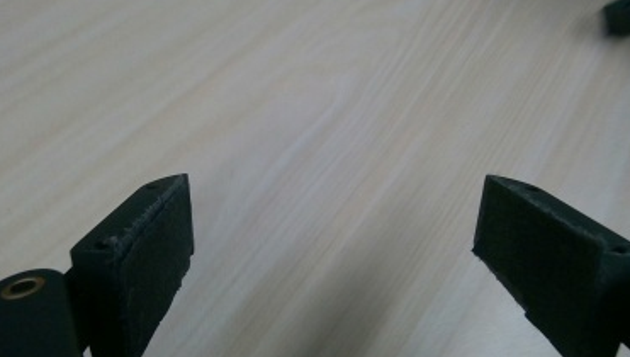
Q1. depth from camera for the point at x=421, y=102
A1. About 182 millimeters.

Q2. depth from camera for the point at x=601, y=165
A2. About 170 millimeters.

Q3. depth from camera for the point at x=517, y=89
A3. About 190 millimeters.

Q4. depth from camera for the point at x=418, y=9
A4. About 216 millimeters.

